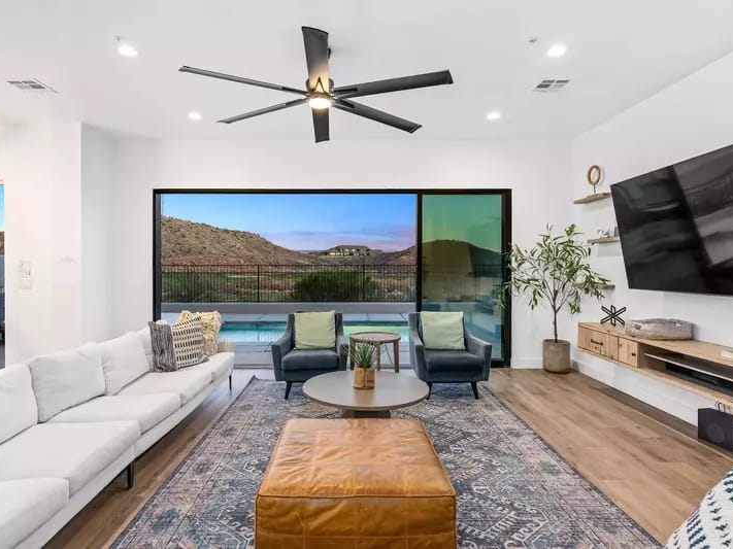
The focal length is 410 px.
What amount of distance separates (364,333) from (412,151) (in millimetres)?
2500

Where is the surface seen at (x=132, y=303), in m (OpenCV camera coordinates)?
(-3.10, 0.38, 5.30)

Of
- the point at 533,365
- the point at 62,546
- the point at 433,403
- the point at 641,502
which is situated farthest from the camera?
the point at 533,365

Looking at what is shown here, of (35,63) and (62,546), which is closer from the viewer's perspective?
(62,546)

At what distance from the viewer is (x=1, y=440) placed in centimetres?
209

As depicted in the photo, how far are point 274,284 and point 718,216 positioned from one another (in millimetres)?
9525

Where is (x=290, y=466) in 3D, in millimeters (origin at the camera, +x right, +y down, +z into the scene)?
(-365, 912, 1932)

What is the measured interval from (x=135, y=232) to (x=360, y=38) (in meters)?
3.99

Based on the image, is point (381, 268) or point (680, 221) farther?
point (381, 268)

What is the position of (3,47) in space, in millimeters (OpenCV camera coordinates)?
(-2740, -1711, 2982)

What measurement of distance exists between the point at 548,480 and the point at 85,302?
16.6 ft

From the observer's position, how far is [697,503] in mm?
2385

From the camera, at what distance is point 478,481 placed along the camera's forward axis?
8.50 feet

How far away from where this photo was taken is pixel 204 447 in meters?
2.98

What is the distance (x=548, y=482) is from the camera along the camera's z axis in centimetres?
258

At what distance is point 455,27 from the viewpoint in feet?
9.25

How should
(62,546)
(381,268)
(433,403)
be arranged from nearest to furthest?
(62,546)
(433,403)
(381,268)

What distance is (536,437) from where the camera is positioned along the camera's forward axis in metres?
3.27

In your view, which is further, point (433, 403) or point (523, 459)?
point (433, 403)

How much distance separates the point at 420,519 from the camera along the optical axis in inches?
67.1

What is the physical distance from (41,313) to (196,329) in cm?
241

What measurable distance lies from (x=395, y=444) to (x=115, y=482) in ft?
5.83

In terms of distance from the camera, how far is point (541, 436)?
329cm
